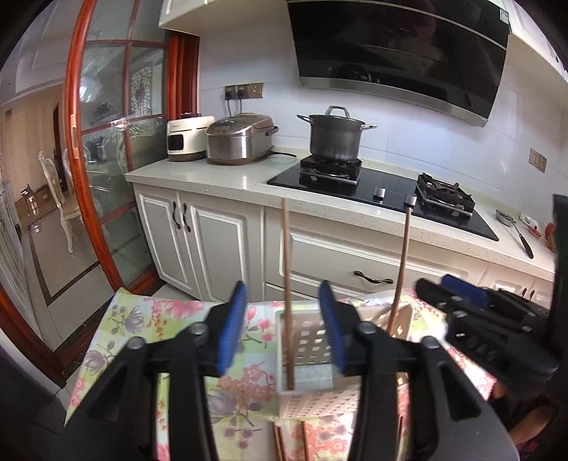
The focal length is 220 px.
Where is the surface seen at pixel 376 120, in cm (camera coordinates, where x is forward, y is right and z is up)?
(87.6, 44.4, 53.9)

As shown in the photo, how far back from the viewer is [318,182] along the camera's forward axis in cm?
69.9

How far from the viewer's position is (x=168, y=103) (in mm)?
1059

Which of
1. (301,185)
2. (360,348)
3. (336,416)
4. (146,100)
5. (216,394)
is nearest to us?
(360,348)

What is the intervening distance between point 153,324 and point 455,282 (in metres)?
0.439

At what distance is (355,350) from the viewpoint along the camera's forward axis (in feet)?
0.232

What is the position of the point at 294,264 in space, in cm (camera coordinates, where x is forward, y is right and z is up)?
(72.3, 3.9, -10.2)

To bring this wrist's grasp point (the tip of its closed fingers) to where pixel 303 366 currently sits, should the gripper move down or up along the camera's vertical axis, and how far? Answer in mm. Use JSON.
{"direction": "down", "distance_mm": 149}

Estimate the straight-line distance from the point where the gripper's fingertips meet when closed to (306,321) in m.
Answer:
0.090

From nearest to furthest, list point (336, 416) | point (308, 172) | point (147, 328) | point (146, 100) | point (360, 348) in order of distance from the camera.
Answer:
point (360, 348), point (336, 416), point (147, 328), point (308, 172), point (146, 100)

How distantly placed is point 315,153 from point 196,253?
25.56 inches

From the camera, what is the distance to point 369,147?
0.954 metres

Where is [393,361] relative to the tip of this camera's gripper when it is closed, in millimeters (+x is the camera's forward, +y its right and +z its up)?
(-73, 37, -8)

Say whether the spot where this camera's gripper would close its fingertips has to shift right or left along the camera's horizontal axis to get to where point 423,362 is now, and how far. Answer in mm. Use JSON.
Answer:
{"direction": "right", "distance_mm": 50}

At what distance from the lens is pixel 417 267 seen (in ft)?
1.814

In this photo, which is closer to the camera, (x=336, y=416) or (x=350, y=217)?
(x=336, y=416)

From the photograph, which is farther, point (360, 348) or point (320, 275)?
point (320, 275)

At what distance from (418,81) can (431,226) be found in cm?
63.4

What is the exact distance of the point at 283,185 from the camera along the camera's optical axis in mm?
662

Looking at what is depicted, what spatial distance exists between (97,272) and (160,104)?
1.439 meters

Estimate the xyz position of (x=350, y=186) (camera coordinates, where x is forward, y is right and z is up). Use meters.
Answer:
(0.690, 0.222, 0.156)

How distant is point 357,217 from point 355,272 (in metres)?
0.193

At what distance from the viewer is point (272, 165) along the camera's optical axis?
2.895 feet

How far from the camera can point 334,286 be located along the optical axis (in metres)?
0.704

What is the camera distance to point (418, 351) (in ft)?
0.208

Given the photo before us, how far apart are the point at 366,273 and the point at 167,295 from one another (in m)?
1.197
